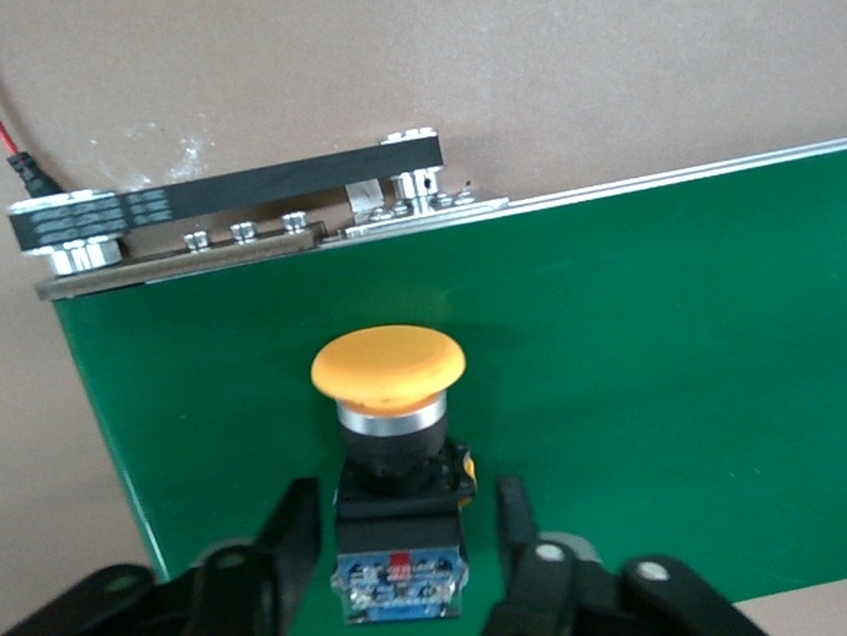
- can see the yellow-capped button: Yes
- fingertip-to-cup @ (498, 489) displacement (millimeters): Not visible
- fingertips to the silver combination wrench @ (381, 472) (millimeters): Not found
